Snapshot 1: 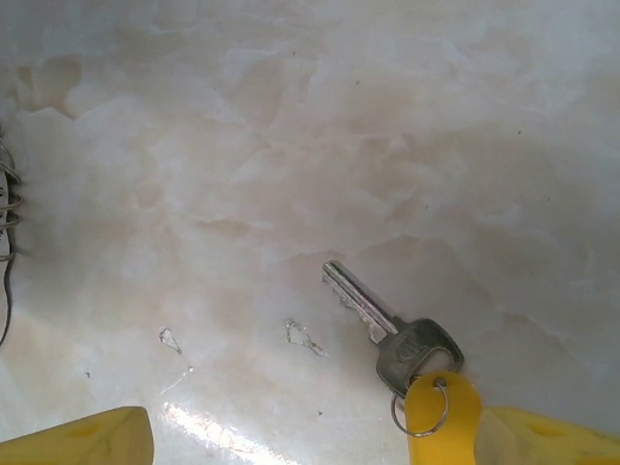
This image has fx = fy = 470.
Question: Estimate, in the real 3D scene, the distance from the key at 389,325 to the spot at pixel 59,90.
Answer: 6.9 in

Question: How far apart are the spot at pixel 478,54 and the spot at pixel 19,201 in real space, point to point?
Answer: 7.7 in

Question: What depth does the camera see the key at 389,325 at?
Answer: 5.8 in

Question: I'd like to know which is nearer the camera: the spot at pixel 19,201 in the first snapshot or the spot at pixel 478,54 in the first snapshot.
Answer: the spot at pixel 478,54 in the first snapshot

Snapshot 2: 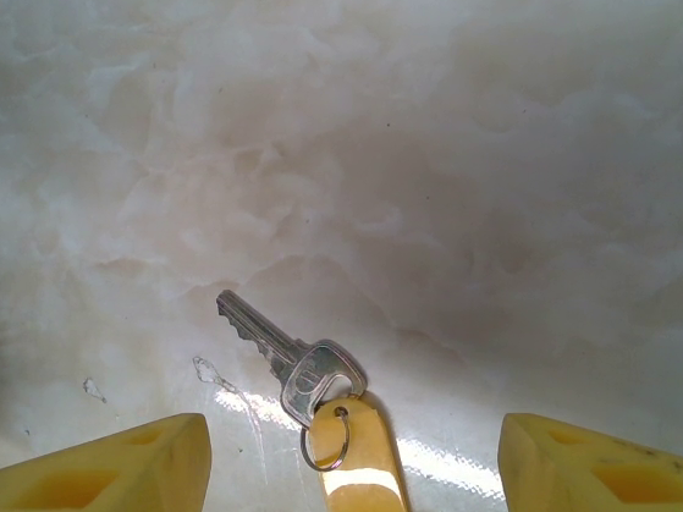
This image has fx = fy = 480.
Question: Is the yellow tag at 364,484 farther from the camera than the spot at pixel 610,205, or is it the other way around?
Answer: the yellow tag at 364,484

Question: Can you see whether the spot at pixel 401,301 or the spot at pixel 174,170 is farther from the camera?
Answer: the spot at pixel 174,170

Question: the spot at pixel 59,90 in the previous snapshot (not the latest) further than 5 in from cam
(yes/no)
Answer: yes

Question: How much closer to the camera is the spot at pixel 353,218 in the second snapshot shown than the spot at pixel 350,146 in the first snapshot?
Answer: 1.1 in

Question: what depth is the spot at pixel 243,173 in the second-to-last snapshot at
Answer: 6.8 in

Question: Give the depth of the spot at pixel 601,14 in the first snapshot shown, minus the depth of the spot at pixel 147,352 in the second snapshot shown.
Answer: -0.9 in

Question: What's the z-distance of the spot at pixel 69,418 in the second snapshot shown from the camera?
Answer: 7.0 in

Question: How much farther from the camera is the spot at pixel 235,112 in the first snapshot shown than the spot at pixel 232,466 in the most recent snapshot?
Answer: 1.0 in

